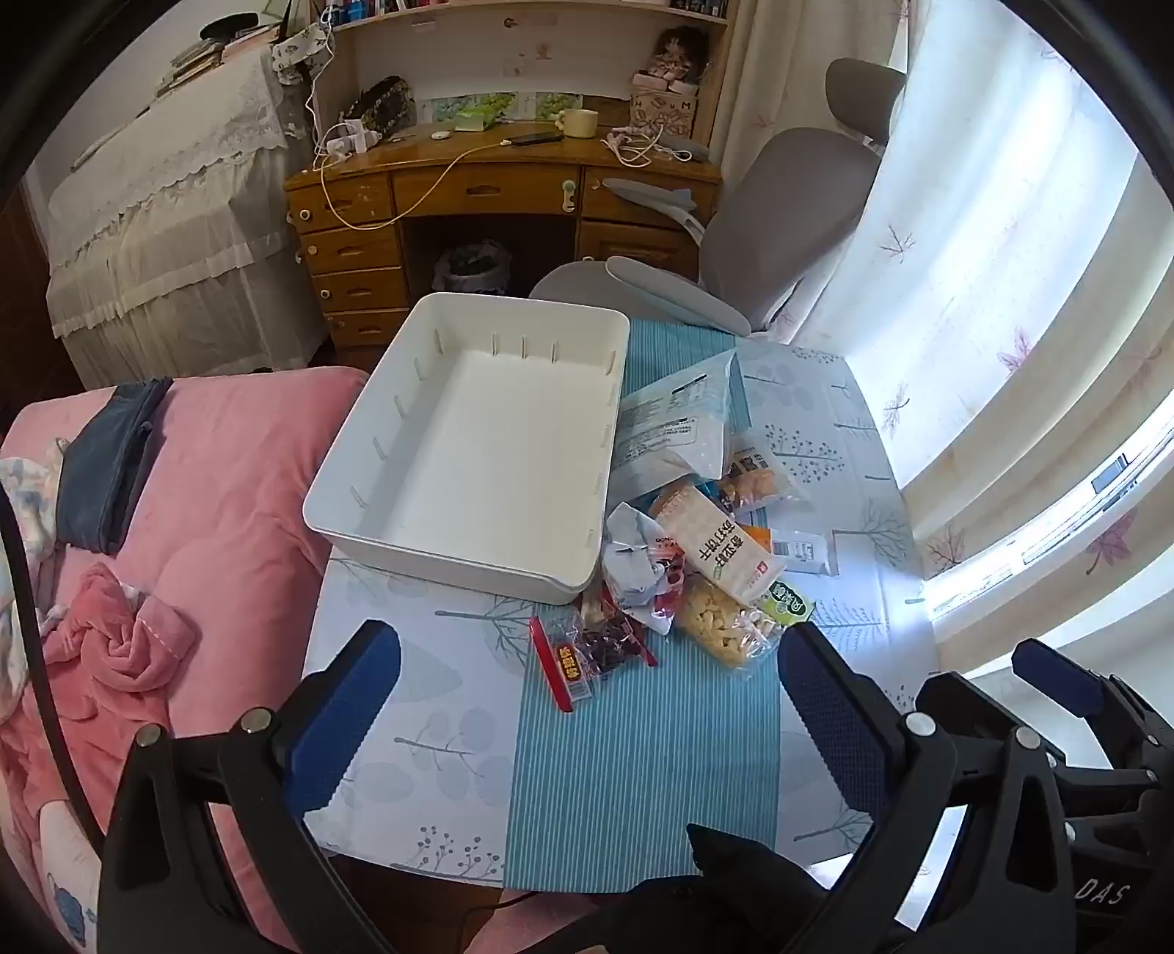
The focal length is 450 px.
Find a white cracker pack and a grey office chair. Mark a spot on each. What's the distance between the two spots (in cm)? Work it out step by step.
White cracker pack: at (708, 540), depth ≈ 37.1 cm
Grey office chair: at (778, 206), depth ≈ 63.7 cm
Difference in the image plane ≈ 61.1 cm
Depth difference = 63.7 − 37.1 = 26.6 cm
Distance = √(difference in the image plane² + depth difference²) = √(61.1² + 26.6²) = 66.6 cm
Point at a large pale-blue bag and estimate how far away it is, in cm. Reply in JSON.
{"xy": [675, 426], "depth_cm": 36.7}
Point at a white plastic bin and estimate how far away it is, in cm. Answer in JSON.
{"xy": [411, 514], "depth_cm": 41.6}
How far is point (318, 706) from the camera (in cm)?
7.1
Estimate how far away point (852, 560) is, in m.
0.428
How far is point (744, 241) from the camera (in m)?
0.740
